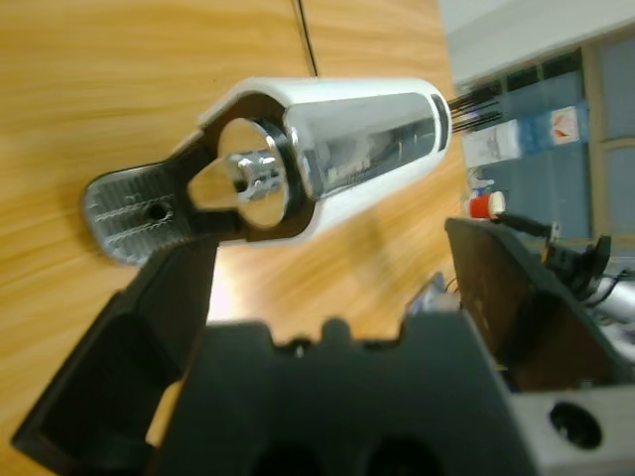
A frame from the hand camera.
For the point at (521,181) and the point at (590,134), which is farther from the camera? The point at (521,181) is further away.
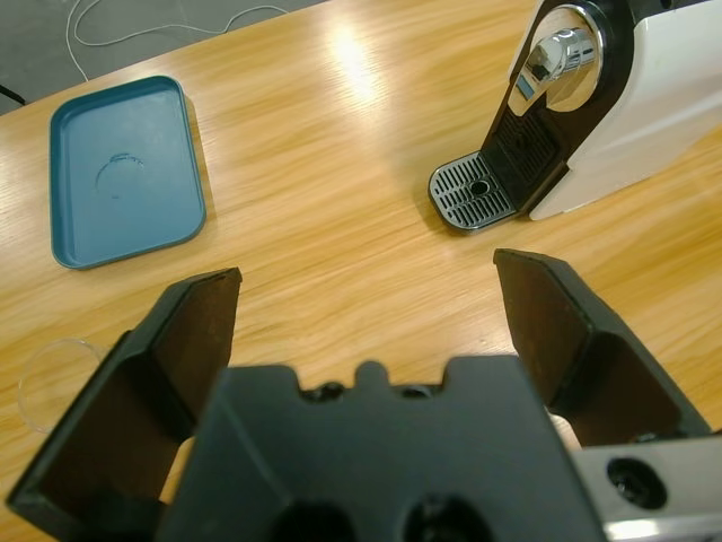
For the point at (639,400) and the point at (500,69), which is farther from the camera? The point at (500,69) is further away.
